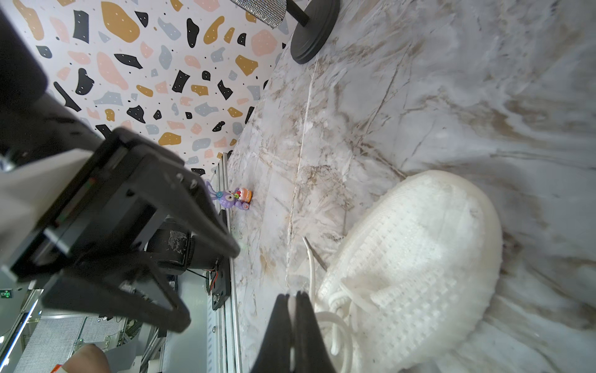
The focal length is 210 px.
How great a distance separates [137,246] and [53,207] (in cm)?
5.5

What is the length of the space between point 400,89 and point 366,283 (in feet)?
0.562

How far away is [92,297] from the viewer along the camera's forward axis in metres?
0.115

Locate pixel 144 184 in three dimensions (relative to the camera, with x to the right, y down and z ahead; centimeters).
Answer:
(-8.5, 0.0, 11.9)

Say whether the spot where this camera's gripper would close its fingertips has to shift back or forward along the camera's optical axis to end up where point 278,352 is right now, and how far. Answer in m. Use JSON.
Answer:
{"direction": "back", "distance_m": 0.033}

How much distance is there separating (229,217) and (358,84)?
0.377m

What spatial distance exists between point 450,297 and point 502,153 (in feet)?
0.307

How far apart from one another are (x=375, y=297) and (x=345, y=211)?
103 millimetres

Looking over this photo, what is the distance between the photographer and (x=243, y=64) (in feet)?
1.735

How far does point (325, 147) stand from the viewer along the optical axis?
0.274 metres

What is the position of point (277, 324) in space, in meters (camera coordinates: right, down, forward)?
(-0.006, 0.046, 0.074)

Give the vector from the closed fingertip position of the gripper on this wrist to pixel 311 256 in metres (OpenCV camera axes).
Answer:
(0.019, 0.024, 0.141)

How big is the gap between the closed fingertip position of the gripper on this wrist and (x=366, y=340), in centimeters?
5.7

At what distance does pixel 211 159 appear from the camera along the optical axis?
0.675m

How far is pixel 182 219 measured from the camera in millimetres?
126

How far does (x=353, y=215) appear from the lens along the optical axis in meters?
0.212

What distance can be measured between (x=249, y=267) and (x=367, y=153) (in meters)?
0.262

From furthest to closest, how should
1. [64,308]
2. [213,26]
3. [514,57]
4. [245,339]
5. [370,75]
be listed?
[213,26] > [245,339] > [370,75] > [514,57] > [64,308]

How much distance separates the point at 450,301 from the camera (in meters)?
0.104

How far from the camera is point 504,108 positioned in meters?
0.137

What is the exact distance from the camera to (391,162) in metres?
0.192

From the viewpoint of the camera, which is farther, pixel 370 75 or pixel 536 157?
pixel 370 75

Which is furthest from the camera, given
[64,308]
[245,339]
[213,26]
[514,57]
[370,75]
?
[213,26]

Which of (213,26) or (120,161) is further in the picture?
(213,26)

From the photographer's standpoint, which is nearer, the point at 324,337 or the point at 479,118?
the point at 324,337

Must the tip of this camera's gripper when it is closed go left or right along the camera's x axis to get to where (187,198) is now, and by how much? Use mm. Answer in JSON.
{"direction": "left", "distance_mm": 65}

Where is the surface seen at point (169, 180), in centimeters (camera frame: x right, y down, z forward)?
(-7.4, -0.3, 12.3)
